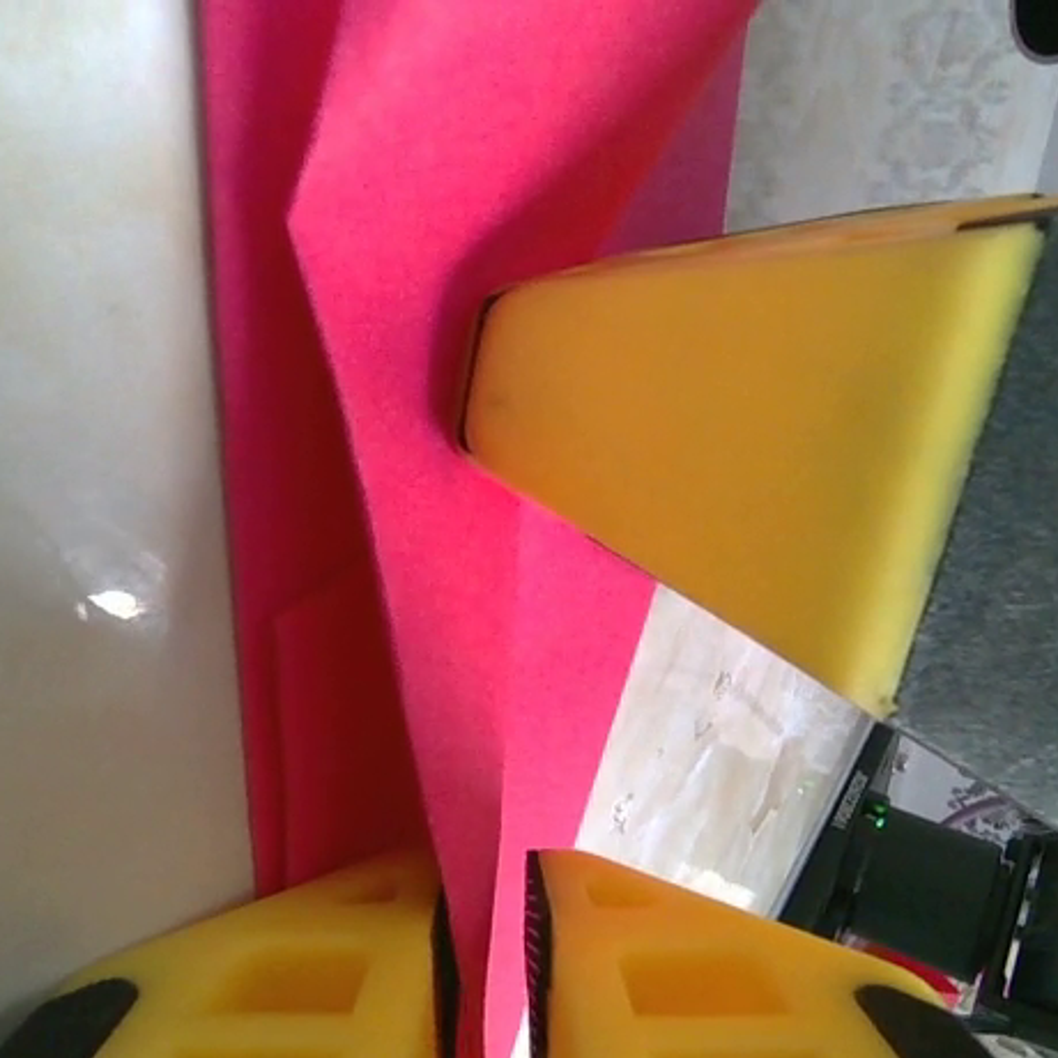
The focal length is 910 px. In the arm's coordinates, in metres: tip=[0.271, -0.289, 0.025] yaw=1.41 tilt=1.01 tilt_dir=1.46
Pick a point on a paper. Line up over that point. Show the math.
Paper: pixel (417, 155)
Where the gripper would land: (404, 848)
Gap right in the image ≈ 0.000 m
Gap up in the image ≈ 0.069 m
Image right, in the arm's axes = (cos(yaw), sin(yaw)) = (cos(1.41), sin(1.41)) = (0.160, 0.987)
Image up, in the arm's axes = (-sin(yaw), cos(yaw)) = (-0.987, 0.160)
Move = gap right * image right + gap up * image up = 0.000 * (0.160, 0.987) + 0.069 * (-0.987, 0.160) = (-0.068, 0.011) m
Goal = tip + move = (0.271, -0.289) + (-0.068, 0.011) = (0.203, -0.278) m
Distance to move = sqrt((-0.068)^2 + 0.011^2) = 0.069 m
Lined up already (within 0.02 m)? 0.069 >= 0.02, so no
